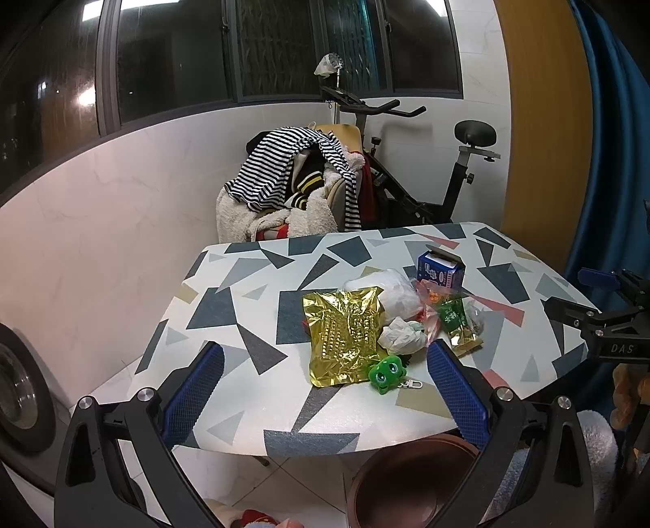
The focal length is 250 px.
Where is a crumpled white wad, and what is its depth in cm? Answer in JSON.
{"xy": [402, 335], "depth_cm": 31.6}
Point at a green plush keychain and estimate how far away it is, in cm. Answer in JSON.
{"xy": [386, 374], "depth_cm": 29.7}
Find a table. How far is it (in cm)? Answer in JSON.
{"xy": [252, 293], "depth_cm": 51.6}
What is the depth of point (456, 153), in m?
1.126
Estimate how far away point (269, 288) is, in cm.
52.6
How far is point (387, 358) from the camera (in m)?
0.311
